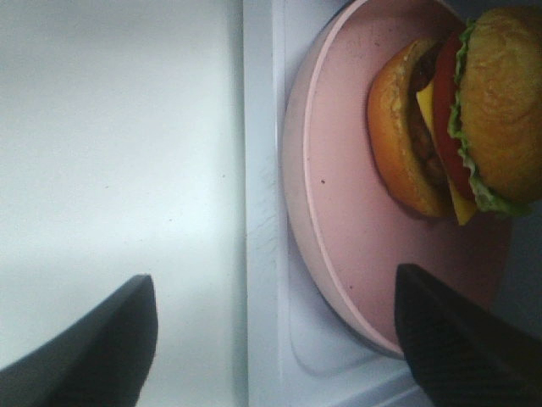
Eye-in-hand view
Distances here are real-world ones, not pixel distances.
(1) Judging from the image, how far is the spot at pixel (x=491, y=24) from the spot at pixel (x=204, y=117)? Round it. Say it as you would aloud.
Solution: Fifteen centimetres.
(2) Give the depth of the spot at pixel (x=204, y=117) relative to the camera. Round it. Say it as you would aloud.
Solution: Twenty-four centimetres.
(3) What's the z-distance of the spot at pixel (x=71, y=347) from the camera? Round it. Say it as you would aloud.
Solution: Seven centimetres.
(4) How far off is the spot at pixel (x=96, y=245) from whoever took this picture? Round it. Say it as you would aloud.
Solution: Twenty centimetres.
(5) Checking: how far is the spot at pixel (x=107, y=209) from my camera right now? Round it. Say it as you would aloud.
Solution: Twenty centimetres.
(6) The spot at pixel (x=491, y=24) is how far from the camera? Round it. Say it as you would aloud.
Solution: Twenty-one centimetres.
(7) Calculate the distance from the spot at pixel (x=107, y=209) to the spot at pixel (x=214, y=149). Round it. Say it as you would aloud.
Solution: Seven centimetres.
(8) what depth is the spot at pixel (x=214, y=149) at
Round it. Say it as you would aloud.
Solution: Twenty-four centimetres.
